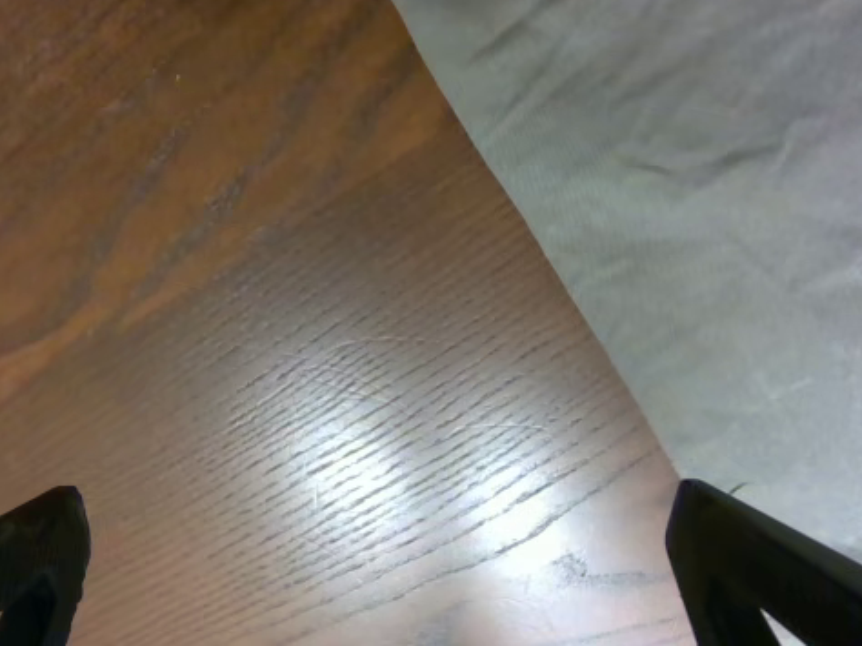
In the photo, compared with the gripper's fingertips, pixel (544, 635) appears lower.
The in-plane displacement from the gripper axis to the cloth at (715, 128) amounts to 112 millimetres right and 47 millimetres up.
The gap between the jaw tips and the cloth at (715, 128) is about 178 millimetres.
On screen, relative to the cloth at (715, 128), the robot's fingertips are lower.
